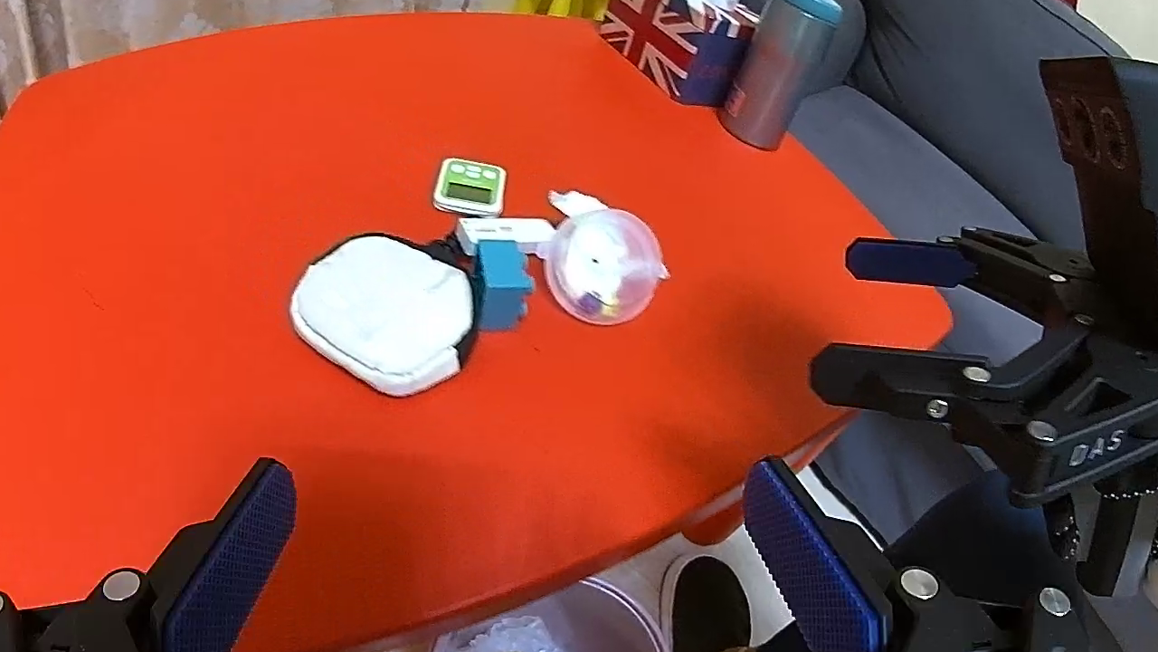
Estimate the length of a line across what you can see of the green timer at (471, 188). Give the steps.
Physical span: about 4.1 cm
Edge pixels: (436, 182), (503, 195)
Apparent span = sqrt((503 - 436)^2 + (195 - 182)^2) = 68 px
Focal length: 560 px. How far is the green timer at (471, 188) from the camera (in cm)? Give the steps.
Distance from the camera = focal length * physical span / apparent span = 560 * 4.1 / 68 = 33.8 cm
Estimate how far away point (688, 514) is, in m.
0.226
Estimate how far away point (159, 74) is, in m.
0.373
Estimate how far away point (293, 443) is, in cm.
20.9
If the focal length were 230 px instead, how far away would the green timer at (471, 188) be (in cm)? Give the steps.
Distance from the camera = focal length * physical span / apparent span = 230 * 4.1 / 68 = 13.9 cm
